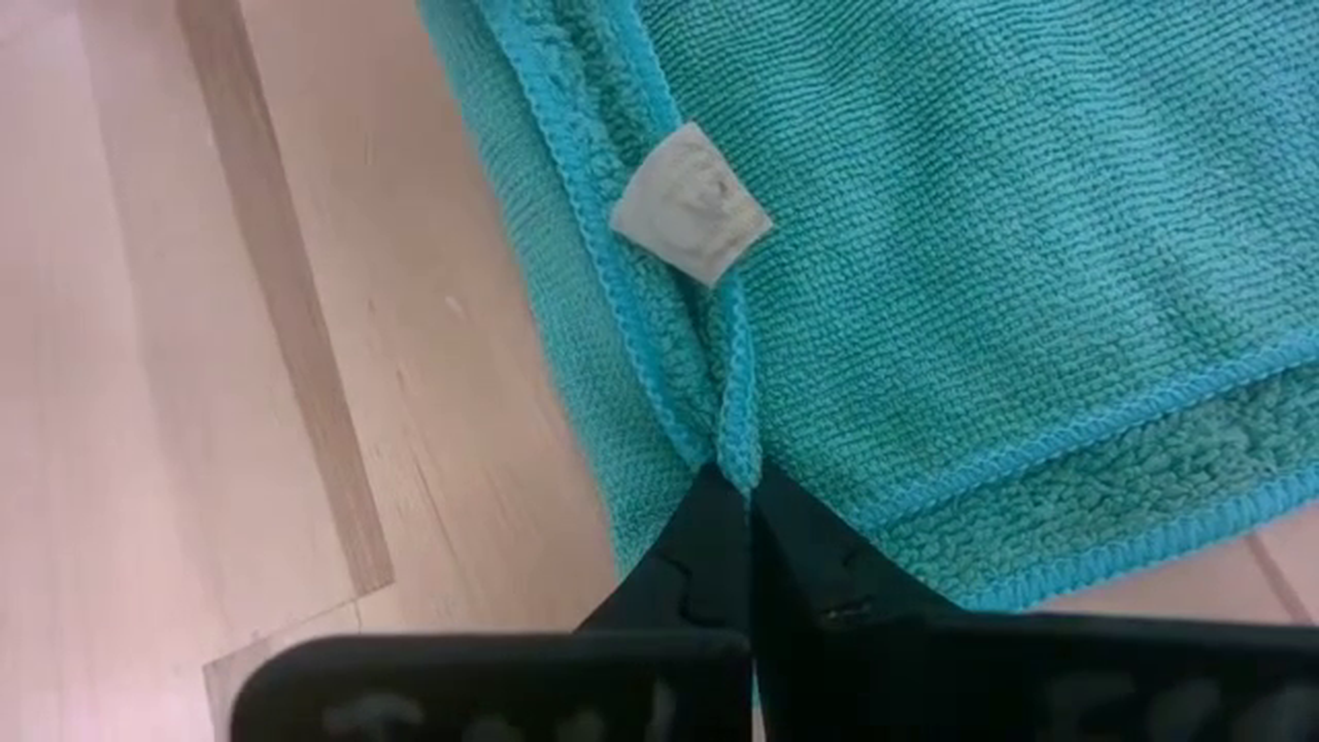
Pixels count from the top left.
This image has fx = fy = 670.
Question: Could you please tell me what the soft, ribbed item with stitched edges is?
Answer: A folded teal cloth

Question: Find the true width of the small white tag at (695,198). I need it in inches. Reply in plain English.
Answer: It's about 0.9 in across.

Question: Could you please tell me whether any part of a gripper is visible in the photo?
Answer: Yes, dark gripper jaws are visible at the bottom of the photo.

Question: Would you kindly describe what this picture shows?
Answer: A dark gripper is at the edge of a folded teal cloth with a small white tag, which lies on a light wood-look surface.

